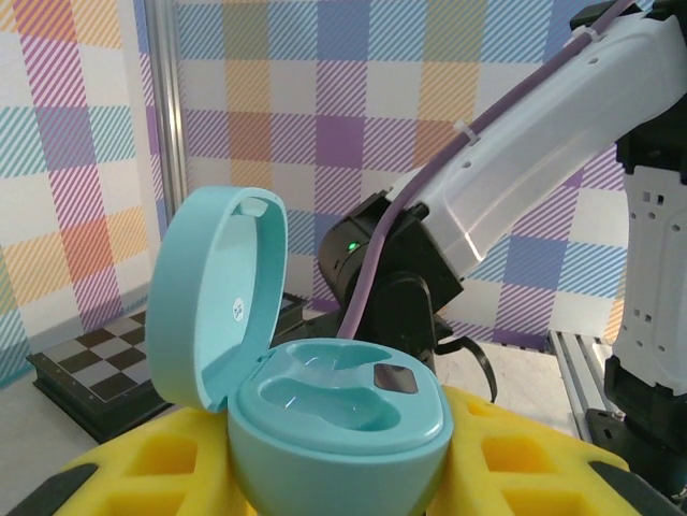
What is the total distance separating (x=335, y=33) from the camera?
68.8 centimetres

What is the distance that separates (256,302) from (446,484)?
5.6cm

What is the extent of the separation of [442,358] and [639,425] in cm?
27.2

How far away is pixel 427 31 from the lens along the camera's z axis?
2.121ft

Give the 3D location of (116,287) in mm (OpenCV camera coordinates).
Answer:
(-399, 51, 757)

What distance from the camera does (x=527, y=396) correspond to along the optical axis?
0.56m

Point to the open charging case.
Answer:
(322,409)

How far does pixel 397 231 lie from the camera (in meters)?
0.22

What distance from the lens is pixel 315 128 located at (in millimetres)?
749

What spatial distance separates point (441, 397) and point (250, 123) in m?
0.78

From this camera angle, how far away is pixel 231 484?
65mm

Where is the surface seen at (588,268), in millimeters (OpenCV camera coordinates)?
(412, 14, 686)

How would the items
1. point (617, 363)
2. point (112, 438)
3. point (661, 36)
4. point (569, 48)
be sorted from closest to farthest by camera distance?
1. point (661, 36)
2. point (569, 48)
3. point (617, 363)
4. point (112, 438)

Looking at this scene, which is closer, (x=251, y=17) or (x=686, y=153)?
(x=686, y=153)

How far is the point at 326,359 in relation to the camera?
9.1 cm

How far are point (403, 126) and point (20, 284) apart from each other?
2.041 ft

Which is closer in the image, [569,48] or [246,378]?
[246,378]

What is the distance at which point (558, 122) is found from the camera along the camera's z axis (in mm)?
234
